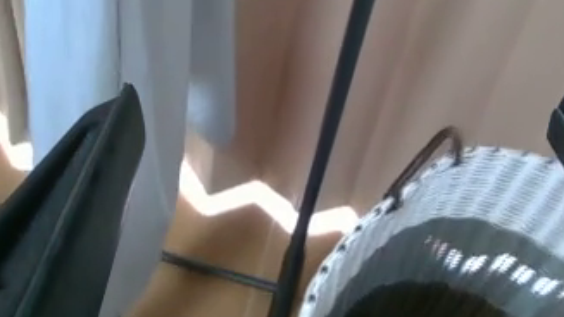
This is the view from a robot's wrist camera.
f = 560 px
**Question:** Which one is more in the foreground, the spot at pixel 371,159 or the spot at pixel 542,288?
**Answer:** That would be the spot at pixel 542,288.

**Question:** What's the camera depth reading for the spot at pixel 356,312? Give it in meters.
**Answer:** I'd say 0.884 m.

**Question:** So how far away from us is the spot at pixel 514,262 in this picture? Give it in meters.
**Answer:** 0.876 m, roughly.

